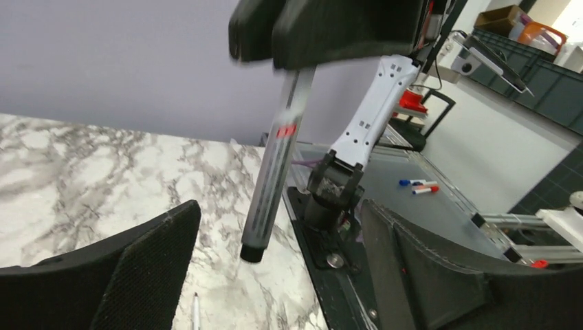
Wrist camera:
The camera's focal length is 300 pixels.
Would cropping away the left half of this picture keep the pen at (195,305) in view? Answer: No
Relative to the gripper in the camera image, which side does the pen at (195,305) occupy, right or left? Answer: Left
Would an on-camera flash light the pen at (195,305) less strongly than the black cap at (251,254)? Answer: Yes
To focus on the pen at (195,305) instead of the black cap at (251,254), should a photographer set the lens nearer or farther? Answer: Farther
